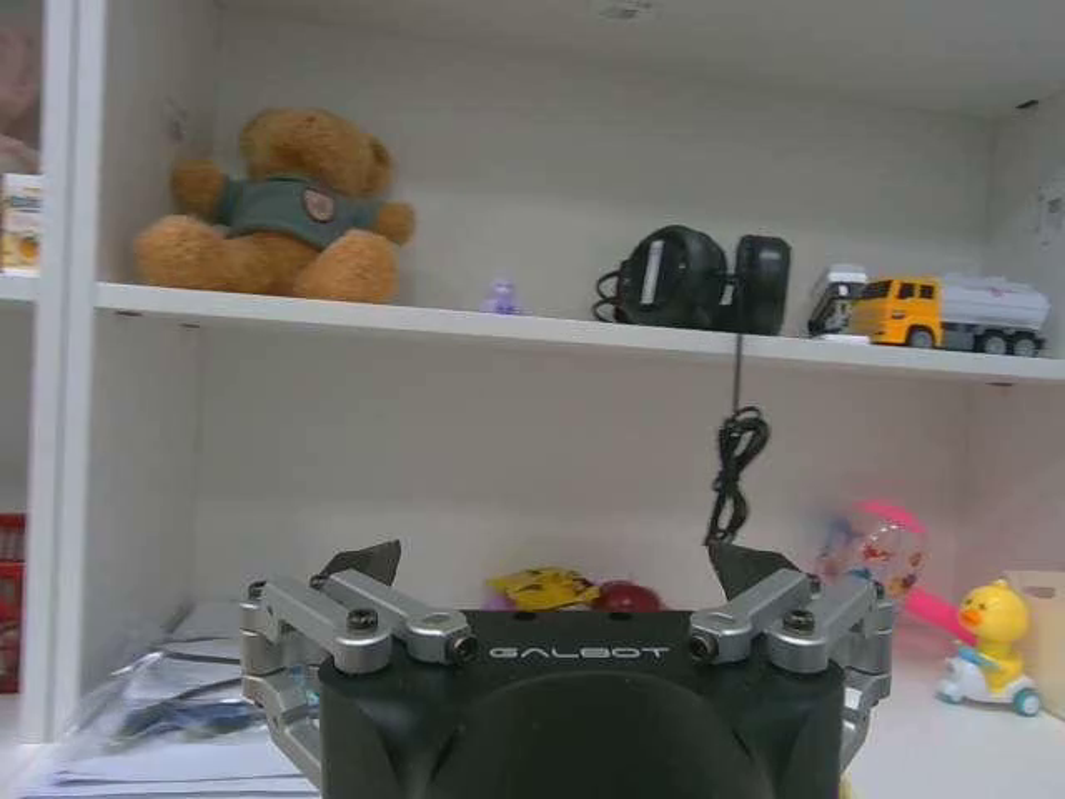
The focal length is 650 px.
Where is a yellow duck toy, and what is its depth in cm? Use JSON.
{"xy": [985, 673], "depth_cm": 63.1}
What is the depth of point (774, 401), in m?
0.811
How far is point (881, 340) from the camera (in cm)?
69.1
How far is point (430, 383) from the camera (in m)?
0.747
